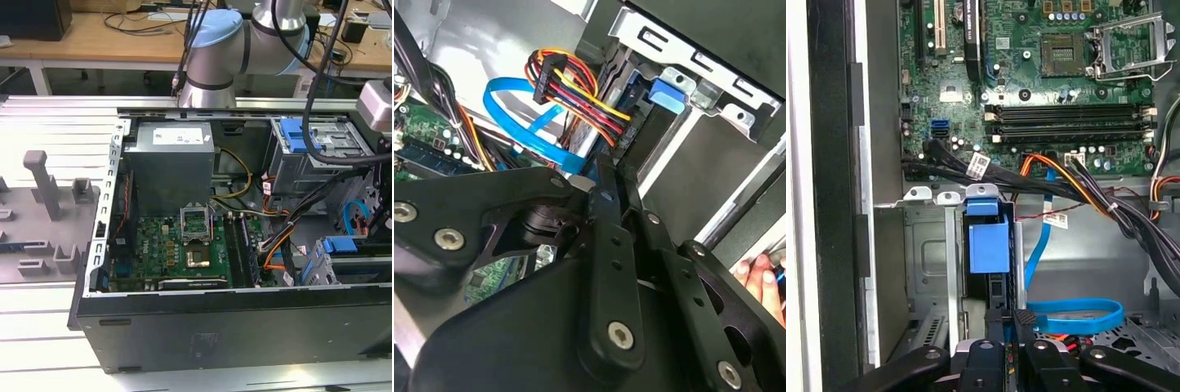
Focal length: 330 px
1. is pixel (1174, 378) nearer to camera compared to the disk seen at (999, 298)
yep
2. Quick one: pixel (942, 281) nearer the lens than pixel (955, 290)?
nope
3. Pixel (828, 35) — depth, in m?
0.158 m
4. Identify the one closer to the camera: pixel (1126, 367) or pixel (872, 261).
pixel (1126, 367)
